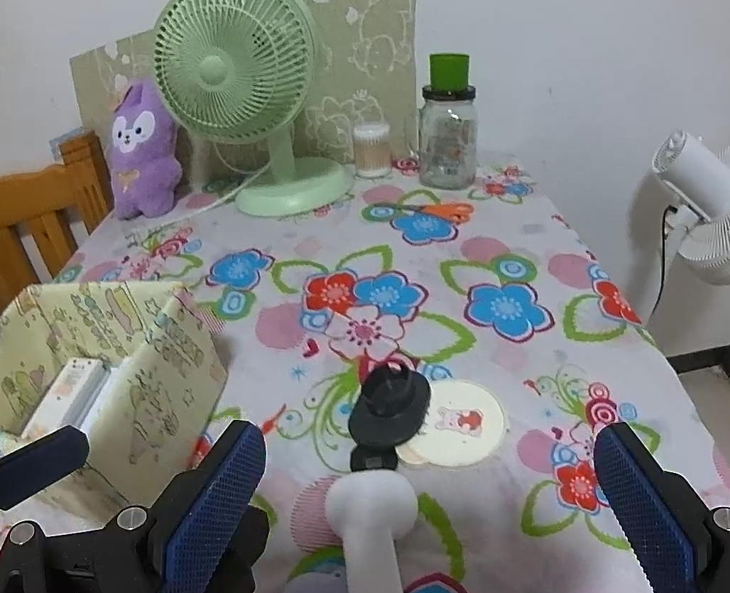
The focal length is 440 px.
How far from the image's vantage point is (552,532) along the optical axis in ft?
0.701

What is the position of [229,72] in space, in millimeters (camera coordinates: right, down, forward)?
(-155, -240, 416)

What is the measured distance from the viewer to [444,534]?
0.227m

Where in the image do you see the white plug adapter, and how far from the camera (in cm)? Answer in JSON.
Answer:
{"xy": [372, 537], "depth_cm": 19.8}

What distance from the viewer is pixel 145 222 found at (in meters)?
0.617

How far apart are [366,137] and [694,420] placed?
543 mm

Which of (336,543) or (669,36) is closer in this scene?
(336,543)

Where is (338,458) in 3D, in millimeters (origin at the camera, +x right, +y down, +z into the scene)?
(-20, 108, 279)

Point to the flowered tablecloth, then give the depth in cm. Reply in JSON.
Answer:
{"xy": [501, 260], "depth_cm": 44.1}

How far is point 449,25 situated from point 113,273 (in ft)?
1.952

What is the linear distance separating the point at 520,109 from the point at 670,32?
0.339m

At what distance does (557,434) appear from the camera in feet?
0.884

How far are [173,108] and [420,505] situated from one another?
1.688 ft

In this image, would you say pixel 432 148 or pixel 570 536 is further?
pixel 432 148

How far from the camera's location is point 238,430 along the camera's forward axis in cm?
10.7

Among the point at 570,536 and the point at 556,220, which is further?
the point at 556,220

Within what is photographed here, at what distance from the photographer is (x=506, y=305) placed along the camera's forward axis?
0.384 m

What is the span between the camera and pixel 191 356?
290 mm

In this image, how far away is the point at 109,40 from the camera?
1.801ft
